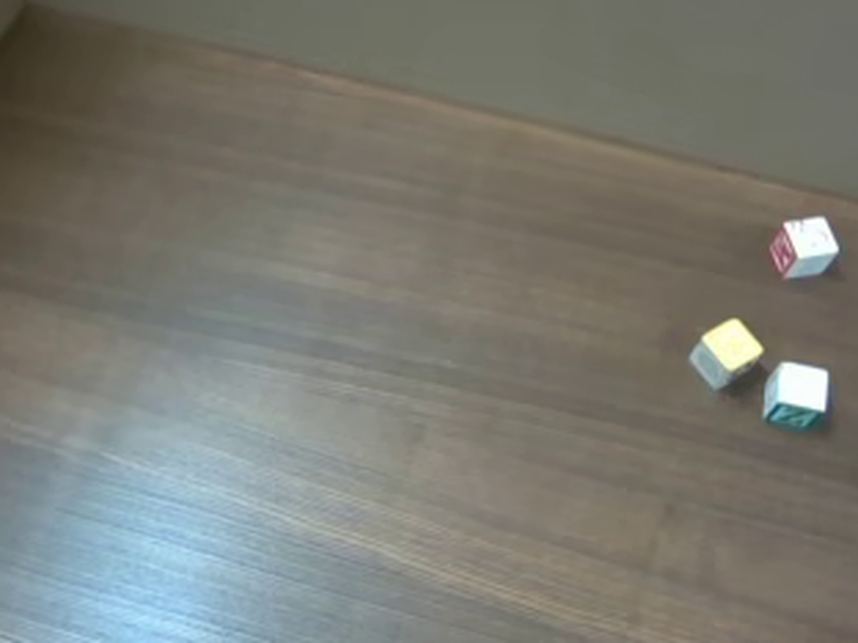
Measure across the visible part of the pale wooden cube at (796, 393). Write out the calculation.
Real size ≈ 4.3 cm
Edge pixels: (792, 428), (800, 362)
Size in the image = sqrt((800 - 792)^2 + (428 - 362)^2) = 66 px
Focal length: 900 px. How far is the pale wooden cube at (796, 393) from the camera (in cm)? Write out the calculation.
Distance = focal length * real size / size in the image = 900 * 4.3 / 66 = 58.6 cm
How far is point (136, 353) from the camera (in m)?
0.65
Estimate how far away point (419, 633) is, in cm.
55.1
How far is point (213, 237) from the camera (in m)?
0.69
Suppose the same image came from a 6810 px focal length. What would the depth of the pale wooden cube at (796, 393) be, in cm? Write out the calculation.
Distance = focal length * real size / size in the image = 6810 * 4.3 / 66 = 443.7 cm
